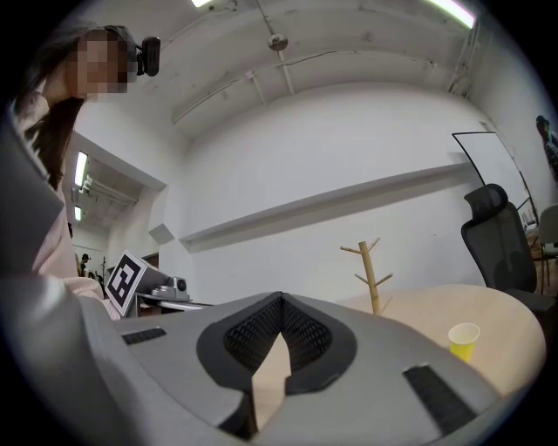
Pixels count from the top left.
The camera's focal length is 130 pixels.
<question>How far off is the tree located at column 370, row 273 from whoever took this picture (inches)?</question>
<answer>11.8 inches</answer>
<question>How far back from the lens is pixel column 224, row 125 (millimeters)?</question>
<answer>1518 millimeters</answer>
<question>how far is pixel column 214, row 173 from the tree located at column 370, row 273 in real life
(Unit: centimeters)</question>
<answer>150.0 centimeters</answer>
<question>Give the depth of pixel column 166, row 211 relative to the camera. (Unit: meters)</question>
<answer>1.126 meters</answer>
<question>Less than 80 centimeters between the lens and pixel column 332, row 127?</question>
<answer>No</answer>
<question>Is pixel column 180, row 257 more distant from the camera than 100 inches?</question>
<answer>No</answer>
